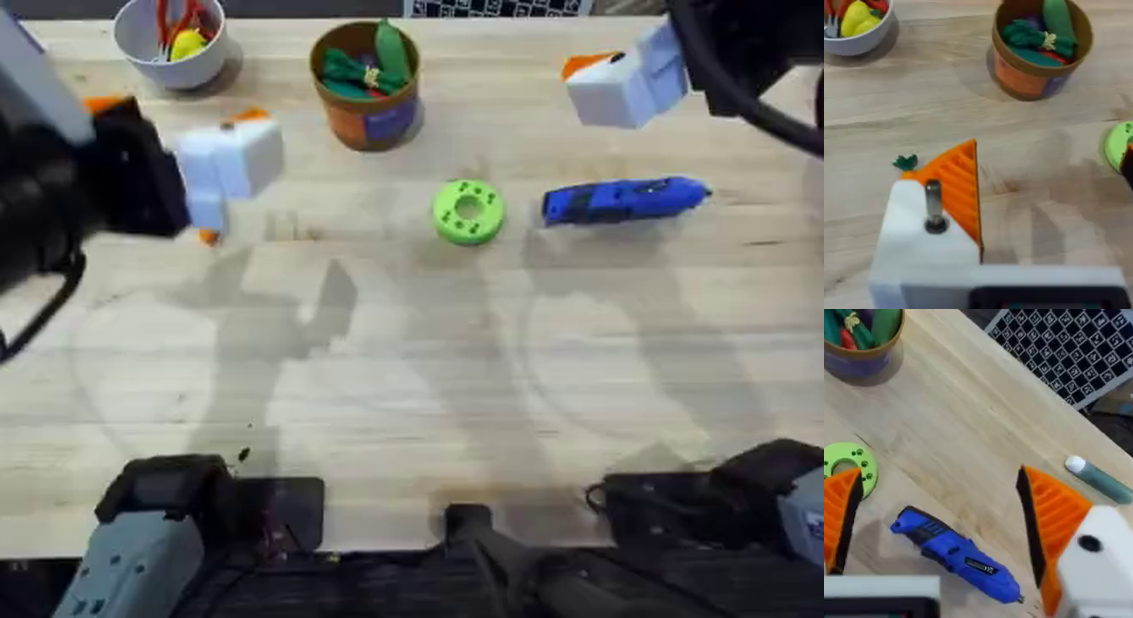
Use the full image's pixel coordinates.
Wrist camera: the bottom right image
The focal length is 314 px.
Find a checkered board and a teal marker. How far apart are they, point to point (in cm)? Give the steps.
Checkered board: pixel (1080, 346), depth ≈ 143.3 cm
Teal marker: pixel (1100, 479), depth ≈ 54.7 cm
Offset across the image ≈ 66.8 cm
Depth offset = 143.3 − 54.7 = 88.6 cm
Distance = √(offset across the image² + depth offset²) = √(66.8² + 88.6²) = 111.0 cm
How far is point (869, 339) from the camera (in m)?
0.438
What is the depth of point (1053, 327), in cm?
146.9
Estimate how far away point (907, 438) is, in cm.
49.9
